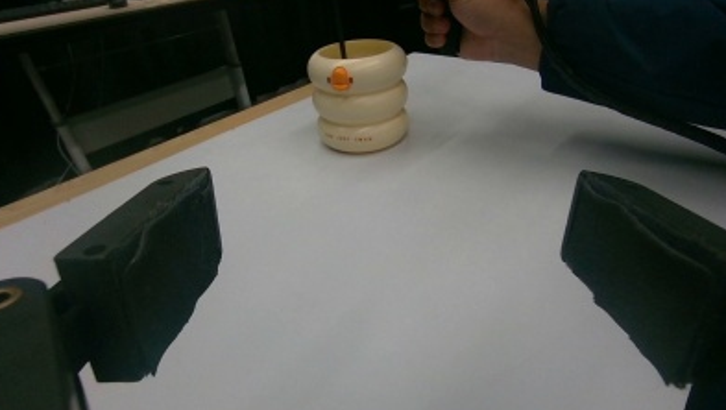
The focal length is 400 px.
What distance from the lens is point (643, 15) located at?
0.973 ft

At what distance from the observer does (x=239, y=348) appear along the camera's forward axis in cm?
24.3

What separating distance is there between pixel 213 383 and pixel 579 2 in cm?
37.6

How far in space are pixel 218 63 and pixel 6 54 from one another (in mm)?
1093

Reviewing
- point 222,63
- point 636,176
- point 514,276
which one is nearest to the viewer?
point 514,276

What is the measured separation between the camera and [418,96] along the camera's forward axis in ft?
1.85

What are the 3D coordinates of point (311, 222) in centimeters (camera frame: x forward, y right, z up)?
(34.1, -4.4, -1.5)

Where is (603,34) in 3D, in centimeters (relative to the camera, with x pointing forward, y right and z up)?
(31.0, 18.8, 13.4)

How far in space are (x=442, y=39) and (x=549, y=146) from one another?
0.518 ft

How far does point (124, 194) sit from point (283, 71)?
1.84m

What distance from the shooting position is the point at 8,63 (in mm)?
1362

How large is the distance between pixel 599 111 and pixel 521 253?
0.29m

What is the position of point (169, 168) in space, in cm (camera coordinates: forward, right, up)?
(44.7, -21.7, 4.0)

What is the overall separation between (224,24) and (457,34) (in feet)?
5.58

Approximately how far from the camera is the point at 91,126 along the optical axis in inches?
60.56

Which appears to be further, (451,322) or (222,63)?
(222,63)

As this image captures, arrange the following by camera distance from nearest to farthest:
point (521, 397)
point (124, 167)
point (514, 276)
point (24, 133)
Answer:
point (521, 397) → point (514, 276) → point (124, 167) → point (24, 133)

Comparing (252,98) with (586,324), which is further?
(252,98)

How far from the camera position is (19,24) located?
43.02 inches

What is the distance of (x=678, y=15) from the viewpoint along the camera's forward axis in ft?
0.95

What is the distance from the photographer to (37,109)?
146.2 centimetres

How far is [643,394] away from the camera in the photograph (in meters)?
0.20

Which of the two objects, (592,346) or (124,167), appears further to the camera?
(124,167)
